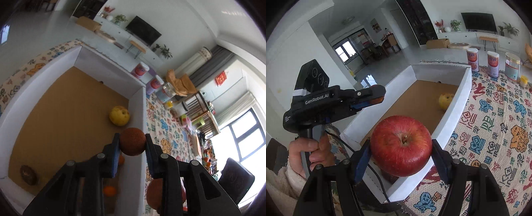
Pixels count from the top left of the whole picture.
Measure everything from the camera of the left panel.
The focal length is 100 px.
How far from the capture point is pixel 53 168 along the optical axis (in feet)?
0.49

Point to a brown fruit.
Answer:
(28, 174)

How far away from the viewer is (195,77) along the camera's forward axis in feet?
7.65

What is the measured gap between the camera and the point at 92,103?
31.9 centimetres

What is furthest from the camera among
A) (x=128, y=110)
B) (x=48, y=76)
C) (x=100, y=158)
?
(x=128, y=110)

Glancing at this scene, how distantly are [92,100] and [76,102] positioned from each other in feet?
0.20

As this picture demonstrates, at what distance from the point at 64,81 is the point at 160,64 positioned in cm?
281.9

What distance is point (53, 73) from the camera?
21.7 centimetres

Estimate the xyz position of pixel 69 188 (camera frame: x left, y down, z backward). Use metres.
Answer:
(0.039, 0.049, -0.041)

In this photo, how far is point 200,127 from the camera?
9.442ft

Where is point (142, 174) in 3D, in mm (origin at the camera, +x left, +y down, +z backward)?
(-23, 139, -191)

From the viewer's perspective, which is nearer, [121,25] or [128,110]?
[128,110]

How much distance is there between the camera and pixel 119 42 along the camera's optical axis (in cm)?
228.2

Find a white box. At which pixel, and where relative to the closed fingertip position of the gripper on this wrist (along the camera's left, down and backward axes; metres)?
(136, 94), offset (-0.020, -0.096, -0.278)

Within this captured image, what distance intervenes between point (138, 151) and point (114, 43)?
2674mm

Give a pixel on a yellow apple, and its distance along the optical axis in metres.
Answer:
(119,116), 0.309 metres

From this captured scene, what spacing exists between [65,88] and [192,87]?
2639mm

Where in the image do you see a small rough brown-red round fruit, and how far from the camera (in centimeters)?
[132, 142], 10.4 centimeters

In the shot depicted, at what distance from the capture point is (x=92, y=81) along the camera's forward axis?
1.209ft

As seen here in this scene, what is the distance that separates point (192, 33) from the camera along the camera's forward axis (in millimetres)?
1875
